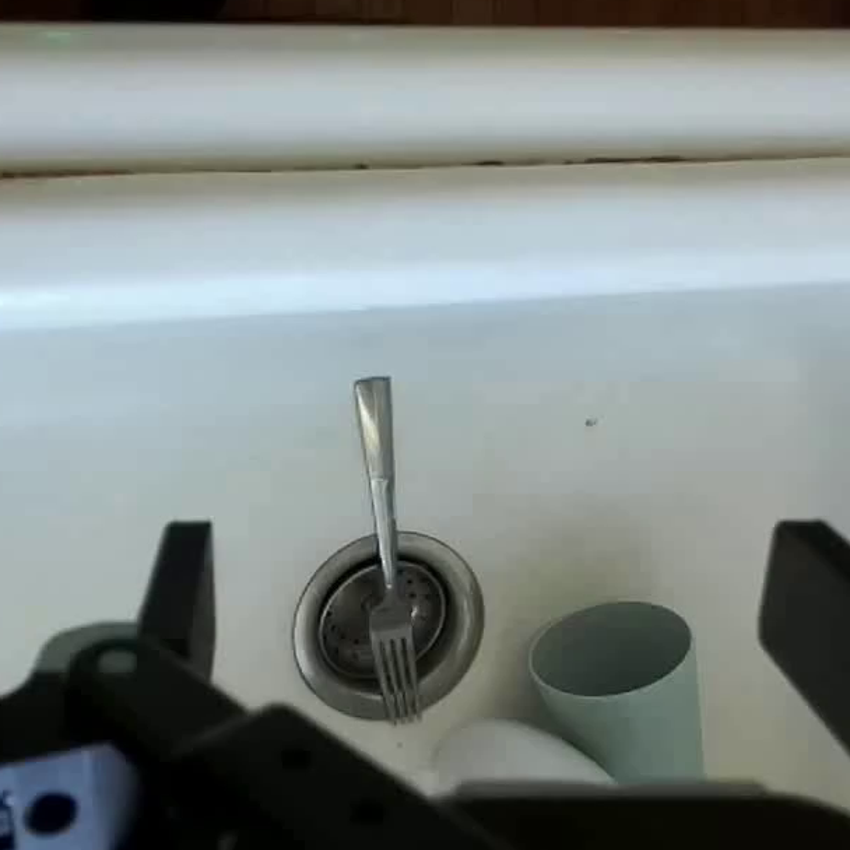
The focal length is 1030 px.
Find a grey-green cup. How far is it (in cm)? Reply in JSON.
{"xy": [628, 716], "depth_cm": 53.2}
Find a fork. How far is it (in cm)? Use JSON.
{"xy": [382, 494], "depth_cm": 56.9}
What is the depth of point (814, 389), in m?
0.60
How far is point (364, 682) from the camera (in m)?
0.59
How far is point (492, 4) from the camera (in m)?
1.33
